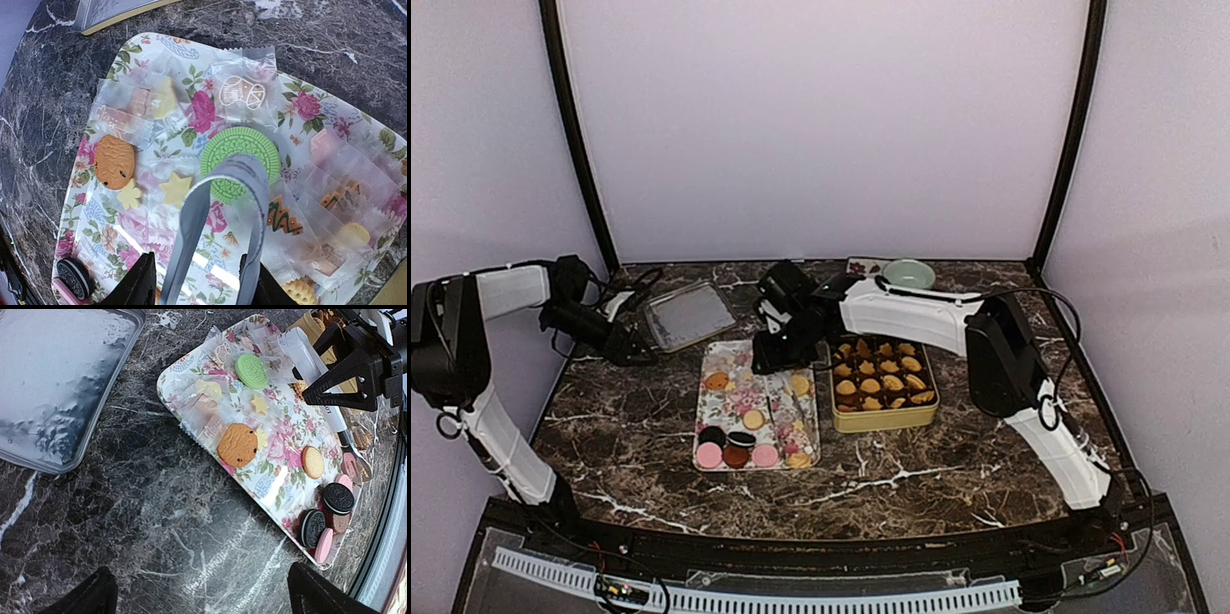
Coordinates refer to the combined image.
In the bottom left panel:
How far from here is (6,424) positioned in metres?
0.133

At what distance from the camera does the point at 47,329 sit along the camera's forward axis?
0.155 metres

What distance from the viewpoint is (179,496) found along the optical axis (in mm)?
188

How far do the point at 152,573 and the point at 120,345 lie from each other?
0.210 meters

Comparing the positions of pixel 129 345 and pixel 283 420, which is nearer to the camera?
pixel 129 345

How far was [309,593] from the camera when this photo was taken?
7.0cm

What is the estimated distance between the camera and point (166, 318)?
0.213 meters

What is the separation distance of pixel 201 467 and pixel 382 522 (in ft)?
1.343

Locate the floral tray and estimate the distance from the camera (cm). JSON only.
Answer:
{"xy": [278, 451], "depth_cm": 23.5}

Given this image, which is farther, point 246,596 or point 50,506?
point 246,596

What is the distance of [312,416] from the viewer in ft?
0.895

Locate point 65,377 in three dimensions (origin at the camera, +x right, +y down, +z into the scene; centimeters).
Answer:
(-12.1, -7.4, 16.0)

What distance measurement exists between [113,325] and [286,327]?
0.262 metres

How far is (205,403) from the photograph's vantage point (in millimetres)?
198

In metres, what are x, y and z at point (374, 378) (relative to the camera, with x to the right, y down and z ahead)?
(0.151, -0.073, 0.147)

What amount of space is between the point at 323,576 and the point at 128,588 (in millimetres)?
248

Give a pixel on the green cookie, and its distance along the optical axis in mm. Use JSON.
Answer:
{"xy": [251, 370], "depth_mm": 233}

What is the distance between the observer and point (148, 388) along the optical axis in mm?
192

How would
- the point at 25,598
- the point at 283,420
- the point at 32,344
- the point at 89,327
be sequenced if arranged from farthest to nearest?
the point at 283,420, the point at 89,327, the point at 32,344, the point at 25,598
